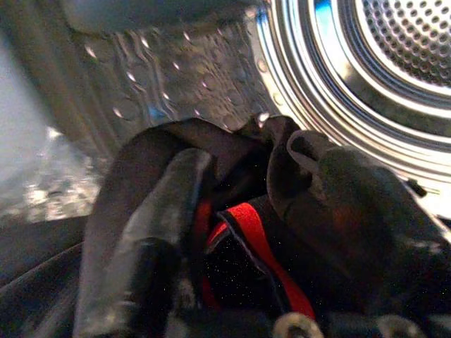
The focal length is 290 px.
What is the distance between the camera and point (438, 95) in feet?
1.339

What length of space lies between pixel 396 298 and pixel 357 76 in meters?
0.470

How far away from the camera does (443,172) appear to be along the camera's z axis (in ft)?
1.335

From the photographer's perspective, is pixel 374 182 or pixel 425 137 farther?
pixel 425 137

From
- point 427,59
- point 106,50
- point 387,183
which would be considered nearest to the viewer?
point 387,183

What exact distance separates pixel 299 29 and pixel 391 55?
144mm

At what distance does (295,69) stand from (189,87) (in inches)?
7.91

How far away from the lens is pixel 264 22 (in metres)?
0.449

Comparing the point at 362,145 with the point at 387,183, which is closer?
the point at 387,183

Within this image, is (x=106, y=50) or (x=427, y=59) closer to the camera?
(x=106, y=50)

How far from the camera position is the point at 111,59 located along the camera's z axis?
0.245 meters

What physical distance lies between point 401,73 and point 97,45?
0.426 meters

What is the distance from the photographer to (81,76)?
219mm

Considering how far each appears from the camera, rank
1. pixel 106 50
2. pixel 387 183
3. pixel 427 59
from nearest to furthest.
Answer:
1. pixel 387 183
2. pixel 106 50
3. pixel 427 59

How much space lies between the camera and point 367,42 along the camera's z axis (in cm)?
44.0

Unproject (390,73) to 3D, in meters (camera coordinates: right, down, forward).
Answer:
(0.257, -0.143, 0.438)

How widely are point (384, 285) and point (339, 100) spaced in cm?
46.2

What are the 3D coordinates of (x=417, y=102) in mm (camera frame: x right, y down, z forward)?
(290, -95, 424)

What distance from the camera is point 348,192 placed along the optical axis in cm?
7.7

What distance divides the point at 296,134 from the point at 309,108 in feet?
1.291

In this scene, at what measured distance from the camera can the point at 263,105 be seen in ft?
1.572

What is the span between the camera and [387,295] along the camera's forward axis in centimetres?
6.4

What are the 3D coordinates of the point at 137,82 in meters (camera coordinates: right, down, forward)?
(-0.085, -0.080, 0.274)
